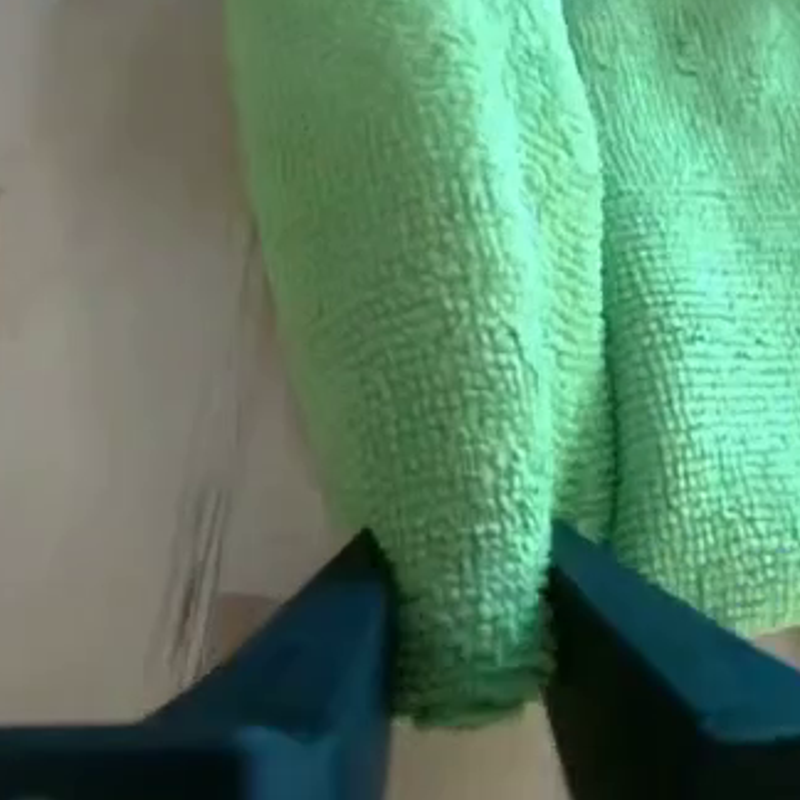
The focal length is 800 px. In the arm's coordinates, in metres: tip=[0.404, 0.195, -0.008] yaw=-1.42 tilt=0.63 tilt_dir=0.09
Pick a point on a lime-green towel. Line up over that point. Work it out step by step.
Lime-green towel: at (707, 307)
Spot straight below the gripper: (465, 558)
Error right in the image ≈ 0.036 m
Error up in the image ≈ 0.035 m
Image right, in the arm's axes = (cos(yaw), sin(yaw)) = (cos(-1.42), sin(-1.42)) = (0.150, -0.989)
Image up, in the arm's axes = (-sin(yaw), cos(yaw)) = (0.989, 0.150)
Move = error right × image right + error up × image up = 0.036 × (0.150, -0.989) + 0.035 × (0.989, 0.150) = (0.040, -0.030) m
New position = tip + move = (0.404, 0.195) + (0.040, -0.030) = (0.444, 0.165) m
Distance to move = √(0.040² + (-0.030)²) = 0.050 m
Lined up already (within 0.02 m)? 0.050 ≥ 0.02, so no
